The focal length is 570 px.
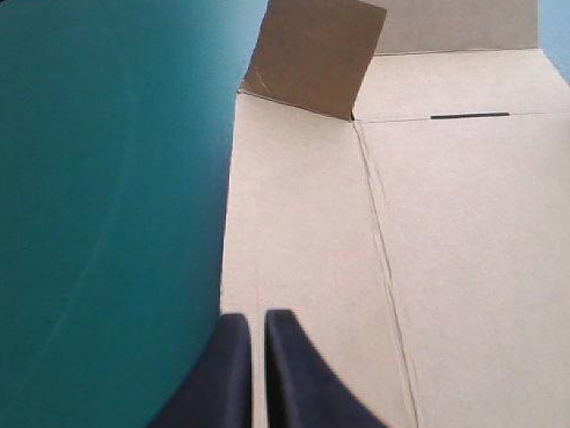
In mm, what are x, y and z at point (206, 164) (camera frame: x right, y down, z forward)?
(-60, -39, 438)

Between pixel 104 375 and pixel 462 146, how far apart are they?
30.2 centimetres

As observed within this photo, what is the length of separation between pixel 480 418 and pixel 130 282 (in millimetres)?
209

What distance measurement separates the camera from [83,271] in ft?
1.184

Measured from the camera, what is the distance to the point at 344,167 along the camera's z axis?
0.424m

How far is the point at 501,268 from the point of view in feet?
1.165

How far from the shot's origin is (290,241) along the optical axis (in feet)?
1.202

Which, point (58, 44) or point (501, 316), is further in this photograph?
point (58, 44)

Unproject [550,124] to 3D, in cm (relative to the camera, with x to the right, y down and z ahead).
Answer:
(20.5, -6.9, 45.9)

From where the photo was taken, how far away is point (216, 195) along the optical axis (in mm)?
411

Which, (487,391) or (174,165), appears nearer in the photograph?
(487,391)

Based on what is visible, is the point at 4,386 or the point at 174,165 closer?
the point at 4,386

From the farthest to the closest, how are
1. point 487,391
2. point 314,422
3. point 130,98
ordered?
point 130,98 > point 487,391 > point 314,422

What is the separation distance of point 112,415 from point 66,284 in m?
0.099

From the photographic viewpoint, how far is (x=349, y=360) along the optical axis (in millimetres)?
307

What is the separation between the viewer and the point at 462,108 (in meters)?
0.480

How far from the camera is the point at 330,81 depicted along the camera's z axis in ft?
1.472

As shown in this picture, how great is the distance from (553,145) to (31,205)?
1.268 ft

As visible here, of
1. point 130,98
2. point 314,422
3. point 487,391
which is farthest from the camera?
point 130,98

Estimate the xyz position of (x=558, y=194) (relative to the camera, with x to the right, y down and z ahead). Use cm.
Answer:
(18.4, -1.4, 40.1)

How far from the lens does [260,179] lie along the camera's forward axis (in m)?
0.408

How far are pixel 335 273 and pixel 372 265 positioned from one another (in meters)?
0.025

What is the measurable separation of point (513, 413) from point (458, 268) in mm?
92
